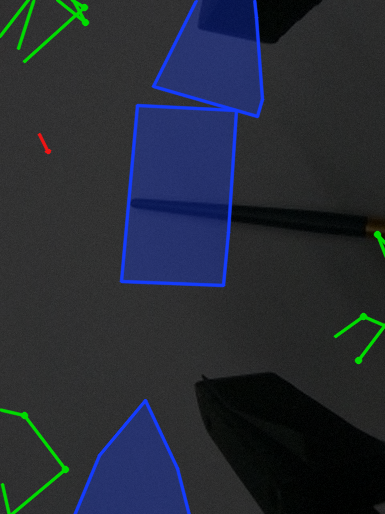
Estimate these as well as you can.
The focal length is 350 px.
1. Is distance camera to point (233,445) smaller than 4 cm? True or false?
False
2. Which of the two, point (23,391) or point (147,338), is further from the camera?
point (23,391)
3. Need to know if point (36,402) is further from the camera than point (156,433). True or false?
True
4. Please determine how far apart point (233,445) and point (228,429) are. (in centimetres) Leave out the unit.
0.3
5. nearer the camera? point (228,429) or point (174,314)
point (228,429)
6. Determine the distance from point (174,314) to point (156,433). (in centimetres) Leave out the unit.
5.7
